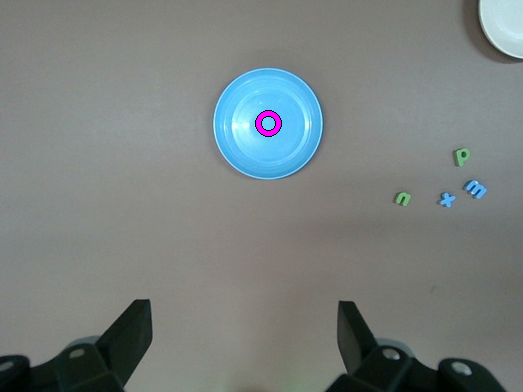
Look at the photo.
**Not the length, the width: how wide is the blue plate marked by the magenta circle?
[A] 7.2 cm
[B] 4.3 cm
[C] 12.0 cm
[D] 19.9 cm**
D

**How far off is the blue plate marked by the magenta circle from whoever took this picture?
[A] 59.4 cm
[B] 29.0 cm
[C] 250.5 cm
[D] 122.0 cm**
A

